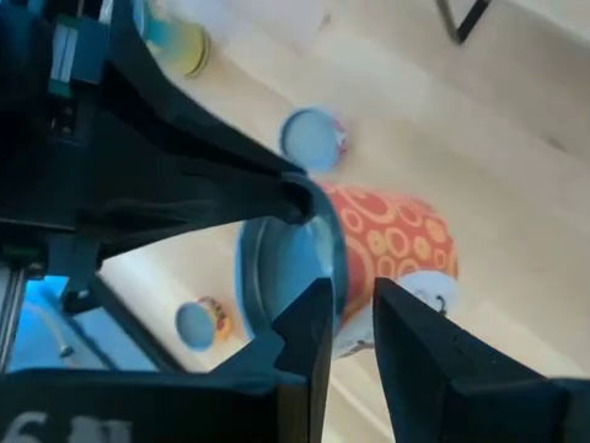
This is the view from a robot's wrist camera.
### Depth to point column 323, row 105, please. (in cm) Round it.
About 42cm

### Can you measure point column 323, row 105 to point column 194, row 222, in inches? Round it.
About 13in

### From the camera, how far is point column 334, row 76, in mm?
About 416mm

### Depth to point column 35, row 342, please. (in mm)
About 2323mm

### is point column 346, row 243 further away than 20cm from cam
No

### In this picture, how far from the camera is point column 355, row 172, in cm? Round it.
About 41cm

